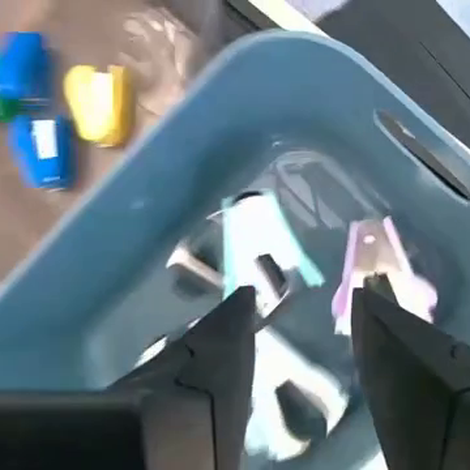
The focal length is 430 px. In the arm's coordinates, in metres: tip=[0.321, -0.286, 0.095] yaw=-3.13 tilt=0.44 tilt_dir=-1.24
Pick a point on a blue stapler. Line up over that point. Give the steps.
Blue stapler: at (41, 136)
Going straight down, the gripper lands at: (318, 283)
Gap right in the image ≈ -0.140 m
Gap up in the image ≈ 0.074 m
Image right, in the arm's axes = (cos(yaw), sin(yaw)) = (cos(-3.13), sin(-3.13)) = (-1.000, -0.012)
Image up, in the arm's axes = (-sin(yaw), cos(yaw)) = (0.012, -1.000)
Move = gap right * image right + gap up * image up = -0.140 * (-1.000, -0.012) + 0.074 * (0.012, -1.000) = (0.141, -0.072) m
New position = tip + move = (0.321, -0.286) + (0.141, -0.072) = (0.462, -0.358) m
Length of the move = sqrt(0.141^2 + (-0.072)^2) = 0.158 m
Already lined up (within 0.02 m)? 0.158 >= 0.02, so no
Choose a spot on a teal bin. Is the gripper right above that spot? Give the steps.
Teal bin: at (293, 123)
Going straight down, the gripper lands at: (318, 283)
Gap right in the image ≈ -0.010 m
Gap up in the image ≈ 0.072 m
Image right, in the arm's axes = (cos(yaw), sin(yaw)) = (cos(-3.13), sin(-3.13)) = (-1.000, -0.012)
Image up, in the arm's axes = (-sin(yaw), cos(yaw)) = (0.012, -1.000)
Move = gap right * image right + gap up * image up = -0.010 * (-1.000, -0.012) + 0.072 * (0.012, -1.000) = (0.011, -0.072) m
New position = tip + move = (0.321, -0.286) + (0.011, -0.072) = (0.332, -0.358) m
Length of the move = sqrt(0.011^2 + (-0.072)^2) = 0.073 m
Lined up (within 0.02 m)? 0.073 >= 0.02, so no
